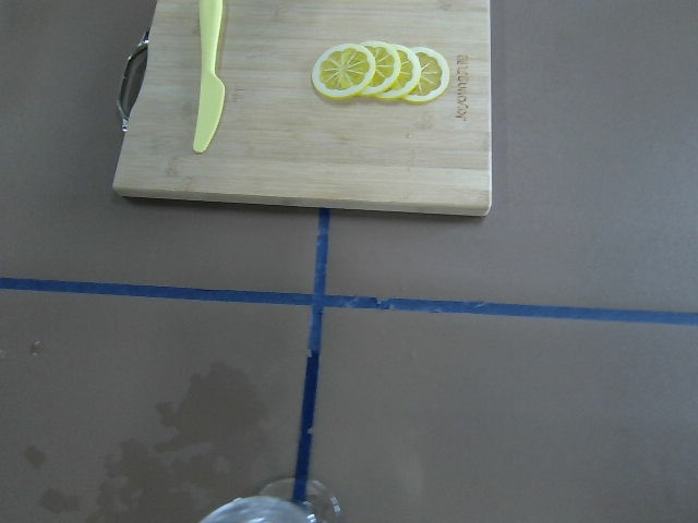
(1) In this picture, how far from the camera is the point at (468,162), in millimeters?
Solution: 441 millimeters
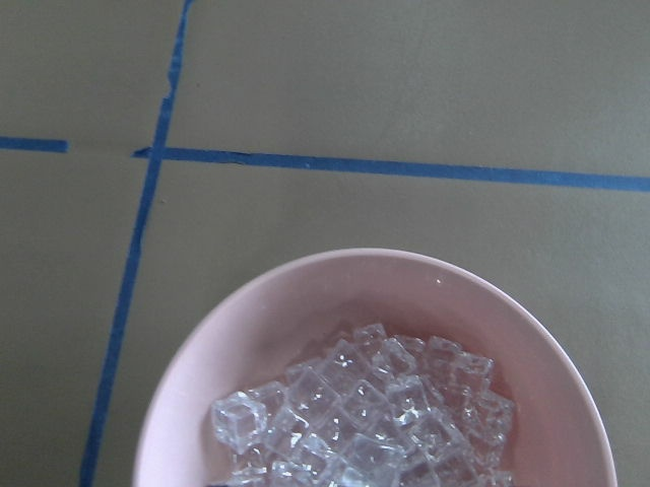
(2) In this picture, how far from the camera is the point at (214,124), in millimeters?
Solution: 350 millimeters
